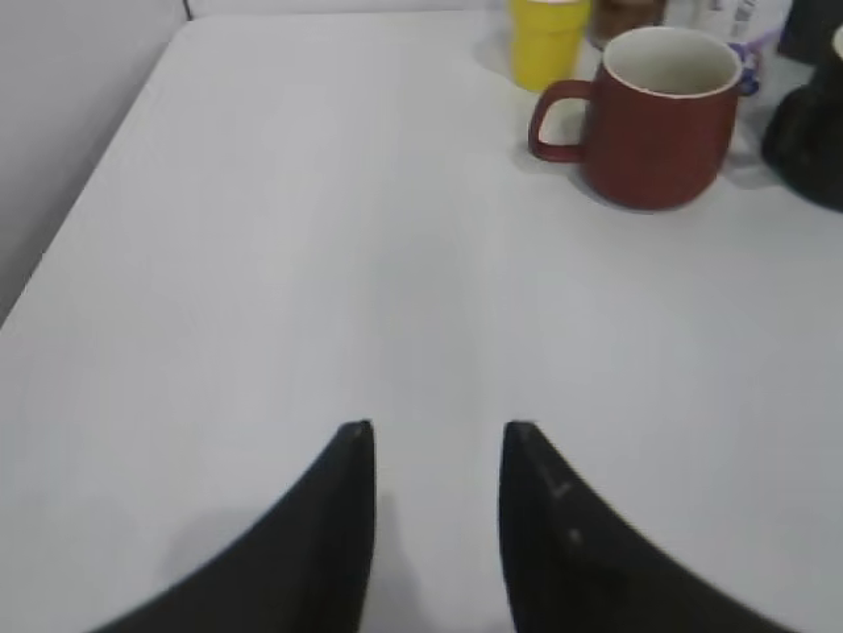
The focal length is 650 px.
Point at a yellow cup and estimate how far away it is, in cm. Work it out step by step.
Pixel: (548, 27)
Edge pixels: (513, 46), (580, 46)
Apparent size = 580 - 513 = 67 px
Real size ≈ 4.9 cm
Depth = focal length × real size / apparent size = 650 × 4.9 / 67 = 47.5 cm
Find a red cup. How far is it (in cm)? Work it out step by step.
Pixel: (682, 139)
Edge pixels: (556, 83), (728, 141)
Apparent size = √((728 - 556)² + (141 - 83)²) = 182 px
Real size ≈ 10.5 cm
Depth = focal length × real size / apparent size = 650 × 10.5 / 182 = 37.5 cm
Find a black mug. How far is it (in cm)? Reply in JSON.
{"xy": [804, 139], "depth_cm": 38.5}
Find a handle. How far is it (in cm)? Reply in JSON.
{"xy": [572, 89], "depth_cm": 39.1}
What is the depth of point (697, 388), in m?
0.322
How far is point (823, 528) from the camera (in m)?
0.274
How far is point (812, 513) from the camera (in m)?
0.278
